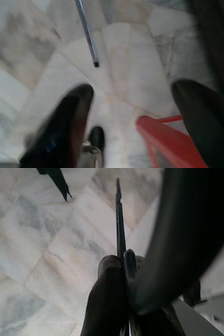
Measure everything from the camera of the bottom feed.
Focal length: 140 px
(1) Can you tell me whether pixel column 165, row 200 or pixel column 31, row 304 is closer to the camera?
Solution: pixel column 165, row 200
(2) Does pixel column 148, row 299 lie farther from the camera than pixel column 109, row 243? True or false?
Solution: false
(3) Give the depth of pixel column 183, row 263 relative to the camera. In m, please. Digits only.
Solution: 0.074
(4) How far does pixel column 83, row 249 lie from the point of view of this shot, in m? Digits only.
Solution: 0.670
